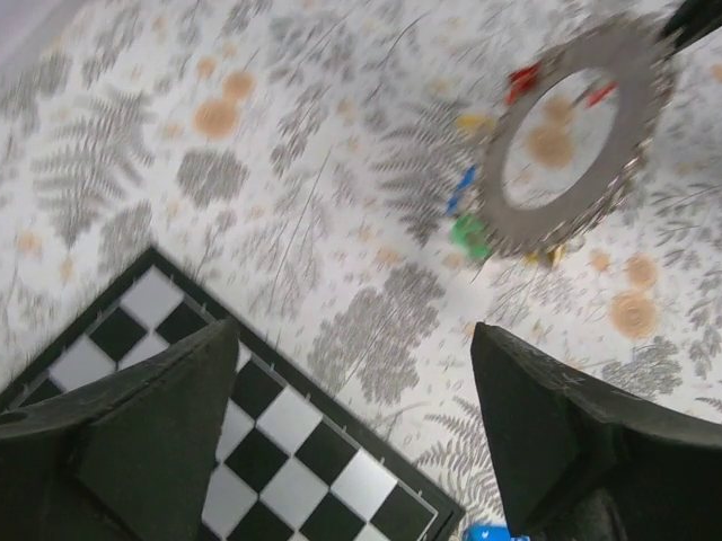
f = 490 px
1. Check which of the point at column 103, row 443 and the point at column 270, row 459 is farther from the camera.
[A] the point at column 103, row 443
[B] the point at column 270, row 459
[B]
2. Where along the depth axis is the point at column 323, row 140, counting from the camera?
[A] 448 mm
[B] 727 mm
[A]
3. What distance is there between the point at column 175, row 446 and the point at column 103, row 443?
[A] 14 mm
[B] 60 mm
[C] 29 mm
[C]
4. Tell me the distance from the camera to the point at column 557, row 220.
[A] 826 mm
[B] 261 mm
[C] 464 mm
[B]
